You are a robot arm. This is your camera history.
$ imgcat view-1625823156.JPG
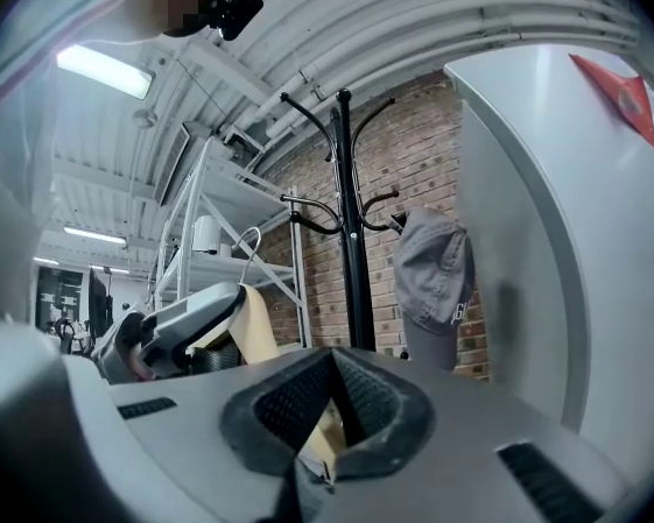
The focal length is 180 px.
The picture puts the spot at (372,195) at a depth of 90.0 centimeters.
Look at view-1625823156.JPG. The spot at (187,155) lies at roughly 127.9 centimeters from the camera.
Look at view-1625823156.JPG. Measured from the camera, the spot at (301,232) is 115.9 centimeters away.
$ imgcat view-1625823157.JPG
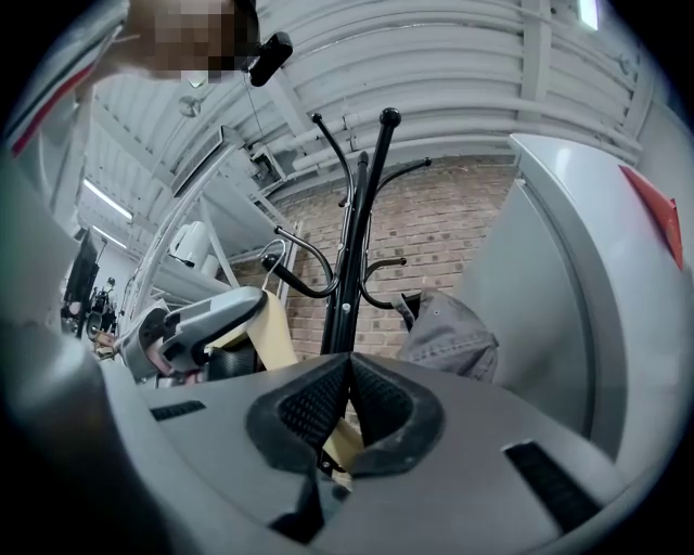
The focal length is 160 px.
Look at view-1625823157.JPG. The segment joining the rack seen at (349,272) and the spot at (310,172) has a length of 161.6 centimeters.
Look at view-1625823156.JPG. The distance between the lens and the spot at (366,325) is 33.6 centimeters.
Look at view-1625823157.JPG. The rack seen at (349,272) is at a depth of 25.1 centimeters.
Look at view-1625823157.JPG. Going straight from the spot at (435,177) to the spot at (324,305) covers 108.7 centimeters.
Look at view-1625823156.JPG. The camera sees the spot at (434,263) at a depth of 23.1 centimeters.
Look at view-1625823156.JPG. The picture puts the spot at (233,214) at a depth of 111.9 centimeters.
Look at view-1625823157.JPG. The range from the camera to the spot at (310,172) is 146.0 centimeters.
